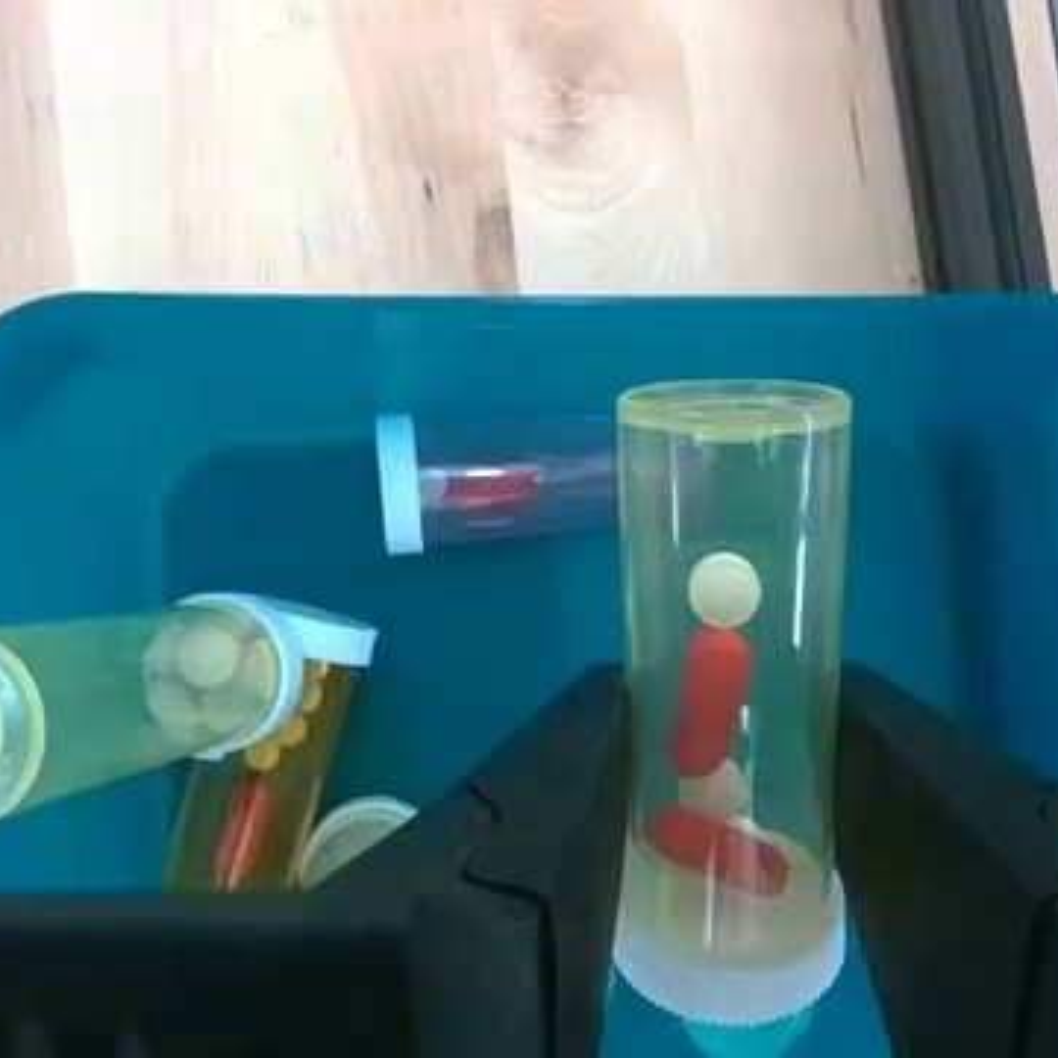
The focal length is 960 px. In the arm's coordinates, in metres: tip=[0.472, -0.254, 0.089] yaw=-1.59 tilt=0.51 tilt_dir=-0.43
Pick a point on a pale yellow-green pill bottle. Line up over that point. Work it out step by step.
Pale yellow-green pill bottle: pixel (727, 559)
Going straight down, the gripper lands at: (726, 695)
Offset right in the image ≈ -0.006 m
Offset up in the image ≈ 0.014 m
Image right, in the arm's axes = (cos(yaw), sin(yaw)) = (cos(-1.59), sin(-1.59)) = (-0.019, -1.000)
Image up, in the arm's axes = (-sin(yaw), cos(yaw)) = (1.000, -0.019)
Move = offset right × image right + offset up × image up = -0.006 × (-0.019, -1.000) + 0.014 × (1.000, -0.019) = (0.014, 0.006) m
New position = tip + move = (0.472, -0.254) + (0.014, 0.006) = (0.486, -0.248) m
Distance to move = √(0.014² + 0.006²) = 0.015 m
Lined up to begin with (within 0.02 m)? 0.015 < 0.02, so yes
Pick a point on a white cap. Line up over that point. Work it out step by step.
White cap: pixel (718, 985)
Going straight down, the gripper lands at: (726, 695)
Offset right in the image ≈ -0.004 m
Offset up in the image ≈ -0.028 m
Image right, in the arm's axes = (cos(yaw), sin(yaw)) = (cos(-1.59), sin(-1.59)) = (-0.019, -1.000)
Image up, in the arm's axes = (-sin(yaw), cos(yaw)) = (1.000, -0.019)
Move = offset right × image right + offset up × image up = -0.004 × (-0.019, -1.000) + (-0.028) × (1.000, -0.019) = (-0.028, 0.005) m
New position = tip + move = (0.472, -0.254) + (-0.028, 0.005) = (0.444, -0.249) m
Distance to move = √((-0.028)² + 0.005²) = 0.028 m
Lined up to begin with (within 0.02 m)? 0.028 ≥ 0.02, so no
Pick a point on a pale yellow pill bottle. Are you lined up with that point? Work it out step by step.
Pale yellow pill bottle: pixel (77, 706)
Going straight down, the gripper lands at: (726, 695)
Offset right in the image ≈ -0.075 m
Offset up in the image ≈ -0.002 m
Image right, in the arm's axes = (cos(yaw), sin(yaw)) = (cos(-1.59), sin(-1.59)) = (-0.019, -1.000)
Image up, in the arm's axes = (-sin(yaw), cos(yaw)) = (1.000, -0.019)
Move = offset right × image right + offset up × image up = -0.075 × (-0.019, -1.000) + (-0.002) × (1.000, -0.019) = (-0.001, 0.075) m
New position = tip + move = (0.472, -0.254) + (-0.001, 0.075) = (0.471, -0.179) m
Distance to move = √((-0.001)² + 0.075²) = 0.075 m
Lined up (within 0.02 m)? 0.075 ≥ 0.02, so no
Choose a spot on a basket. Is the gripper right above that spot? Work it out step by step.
Basket: pixel (77, 383)
Going straight down, the gripper lands at: (726, 695)
Offset right in the image ≈ -0.084 m
Offset up in the image ≈ 0.042 m
Image right, in the arm's axes = (cos(yaw), sin(yaw)) = (cos(-1.59), sin(-1.59)) = (-0.019, -1.000)
Image up, in the arm's axes = (-sin(yaw), cos(yaw)) = (1.000, -0.019)
Move = offset right × image right + offset up × image up = -0.084 × (-0.019, -1.000) + 0.042 × (1.000, -0.019) = (0.044, 0.083) m
New position = tip + move = (0.472, -0.254) + (0.044, 0.083) = (0.516, -0.171) m
Distance to move = √(0.044² + 0.083²) = 0.094 m
Lined up (within 0.02 m)? 0.094 ≥ 0.02, so no
